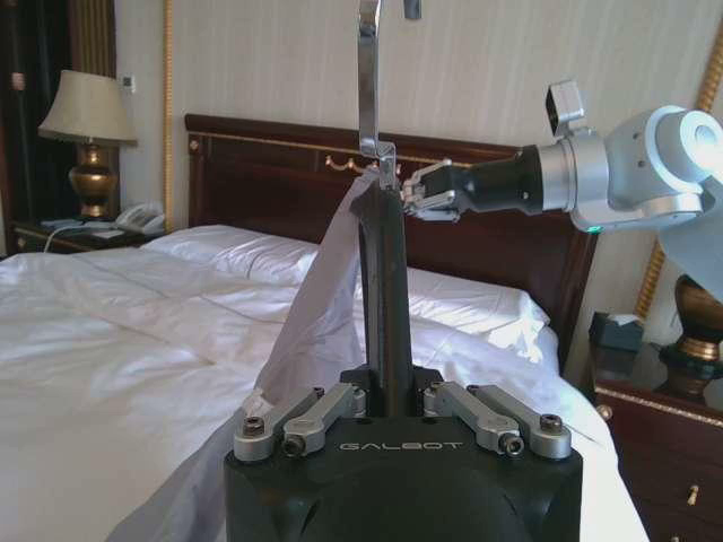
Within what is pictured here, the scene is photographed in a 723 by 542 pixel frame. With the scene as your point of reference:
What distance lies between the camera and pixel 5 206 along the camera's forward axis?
10.151ft

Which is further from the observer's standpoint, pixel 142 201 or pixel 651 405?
pixel 142 201

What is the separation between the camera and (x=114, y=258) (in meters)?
1.568

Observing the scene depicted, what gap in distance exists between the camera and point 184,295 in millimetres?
1278

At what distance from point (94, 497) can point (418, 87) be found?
172.3 cm

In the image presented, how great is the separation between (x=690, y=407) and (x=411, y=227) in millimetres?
1137

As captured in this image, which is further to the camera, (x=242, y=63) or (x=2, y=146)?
(x=2, y=146)

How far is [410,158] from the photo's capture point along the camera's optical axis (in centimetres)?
183.6

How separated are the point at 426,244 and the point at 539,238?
0.452 meters

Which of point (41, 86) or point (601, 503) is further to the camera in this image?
point (41, 86)

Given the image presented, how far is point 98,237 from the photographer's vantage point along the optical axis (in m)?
2.071

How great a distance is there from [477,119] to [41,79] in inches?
119.79

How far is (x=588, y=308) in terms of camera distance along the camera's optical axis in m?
1.703

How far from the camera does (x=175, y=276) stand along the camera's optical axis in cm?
147.5

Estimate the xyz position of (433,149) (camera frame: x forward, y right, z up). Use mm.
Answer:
(1787, 280, 512)

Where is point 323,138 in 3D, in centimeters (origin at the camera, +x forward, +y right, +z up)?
(195.4, -17.5, 61.0)

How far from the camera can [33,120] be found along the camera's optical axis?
3.050 metres

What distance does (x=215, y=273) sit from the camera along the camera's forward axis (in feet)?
5.107

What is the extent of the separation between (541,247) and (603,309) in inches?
13.07

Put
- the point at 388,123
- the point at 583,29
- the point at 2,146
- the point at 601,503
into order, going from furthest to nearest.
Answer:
the point at 2,146 → the point at 388,123 → the point at 583,29 → the point at 601,503

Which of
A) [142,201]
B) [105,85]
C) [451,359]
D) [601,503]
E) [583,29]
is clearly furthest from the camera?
[142,201]

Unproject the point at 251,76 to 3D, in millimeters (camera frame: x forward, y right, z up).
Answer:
(2110, -534, 957)

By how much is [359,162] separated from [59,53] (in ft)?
8.473
